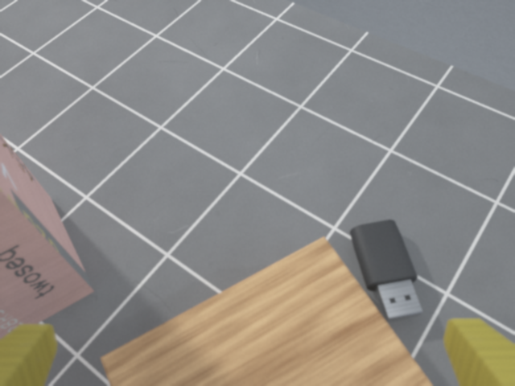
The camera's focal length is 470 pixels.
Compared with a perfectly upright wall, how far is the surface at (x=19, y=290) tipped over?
0 deg
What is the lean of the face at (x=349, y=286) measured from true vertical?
90 deg
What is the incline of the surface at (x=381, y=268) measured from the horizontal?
0 deg
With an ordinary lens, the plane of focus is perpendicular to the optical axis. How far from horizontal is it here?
33 deg
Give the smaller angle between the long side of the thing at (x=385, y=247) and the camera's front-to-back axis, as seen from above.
6 deg
